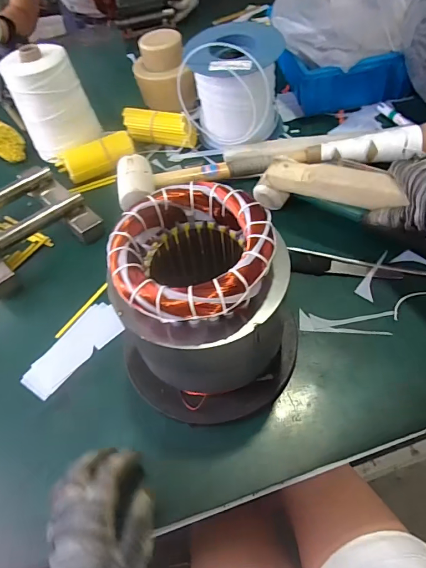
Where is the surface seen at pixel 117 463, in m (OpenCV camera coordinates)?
(-0.084, 0.158, 0.340)

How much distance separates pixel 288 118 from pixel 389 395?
0.509 meters

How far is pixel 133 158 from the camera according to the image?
0.589 m

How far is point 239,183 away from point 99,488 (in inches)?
17.69

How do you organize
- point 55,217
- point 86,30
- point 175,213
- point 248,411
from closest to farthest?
point 175,213
point 248,411
point 55,217
point 86,30

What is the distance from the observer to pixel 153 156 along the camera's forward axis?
26.16 inches

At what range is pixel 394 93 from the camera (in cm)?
67.0

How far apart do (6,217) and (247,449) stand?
1.674ft

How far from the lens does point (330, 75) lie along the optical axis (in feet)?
2.018

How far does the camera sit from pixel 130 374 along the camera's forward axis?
43.3 centimetres

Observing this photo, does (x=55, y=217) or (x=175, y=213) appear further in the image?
(x=55, y=217)

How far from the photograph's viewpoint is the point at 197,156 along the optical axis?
661 millimetres

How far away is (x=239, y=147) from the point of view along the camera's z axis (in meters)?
0.622

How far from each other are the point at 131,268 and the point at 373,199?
0.291m

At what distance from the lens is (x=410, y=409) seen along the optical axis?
39.6 cm

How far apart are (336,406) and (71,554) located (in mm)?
270

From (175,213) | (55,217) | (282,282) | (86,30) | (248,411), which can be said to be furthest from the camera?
(86,30)

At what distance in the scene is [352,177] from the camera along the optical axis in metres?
0.459

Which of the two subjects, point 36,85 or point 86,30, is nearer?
point 36,85

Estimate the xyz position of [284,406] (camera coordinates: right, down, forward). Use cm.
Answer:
(7.5, 13.0, 40.8)

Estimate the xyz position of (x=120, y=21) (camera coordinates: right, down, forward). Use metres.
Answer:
(-0.213, -0.604, 0.893)

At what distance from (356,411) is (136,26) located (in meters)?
0.954

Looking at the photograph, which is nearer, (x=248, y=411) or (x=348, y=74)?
(x=248, y=411)
